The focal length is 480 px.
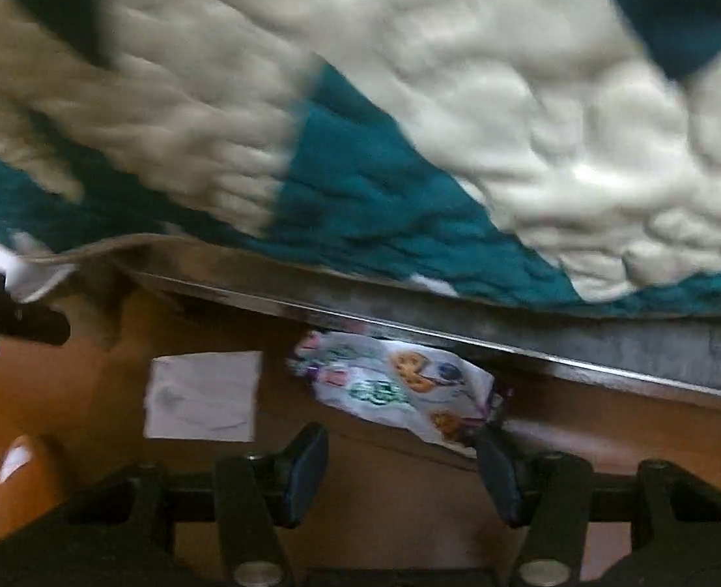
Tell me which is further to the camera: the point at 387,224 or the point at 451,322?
the point at 451,322

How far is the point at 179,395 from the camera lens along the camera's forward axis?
1.481 ft

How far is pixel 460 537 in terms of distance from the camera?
32.8 centimetres

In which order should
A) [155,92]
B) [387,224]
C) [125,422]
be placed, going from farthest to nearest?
[125,422] > [387,224] > [155,92]

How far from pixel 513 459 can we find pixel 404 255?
9.3 centimetres

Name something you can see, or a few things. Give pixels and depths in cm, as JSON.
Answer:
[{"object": "bedspread", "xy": [479, 72], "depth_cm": 8.9}]

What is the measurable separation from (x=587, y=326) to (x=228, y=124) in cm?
22.9

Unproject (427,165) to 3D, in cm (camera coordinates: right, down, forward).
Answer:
(1.7, -3.3, 12.0)

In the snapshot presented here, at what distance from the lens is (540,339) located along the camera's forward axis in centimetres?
27.2

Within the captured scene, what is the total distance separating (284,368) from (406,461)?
14.0cm

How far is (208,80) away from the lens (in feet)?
0.38

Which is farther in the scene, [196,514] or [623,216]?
[623,216]

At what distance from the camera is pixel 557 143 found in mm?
97

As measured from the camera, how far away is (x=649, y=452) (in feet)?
1.02

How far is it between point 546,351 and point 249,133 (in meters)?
0.21

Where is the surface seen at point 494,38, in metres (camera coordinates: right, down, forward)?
(0.024, -0.049, 0.081)

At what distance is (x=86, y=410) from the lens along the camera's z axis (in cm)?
48.3

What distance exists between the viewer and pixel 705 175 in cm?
8.6
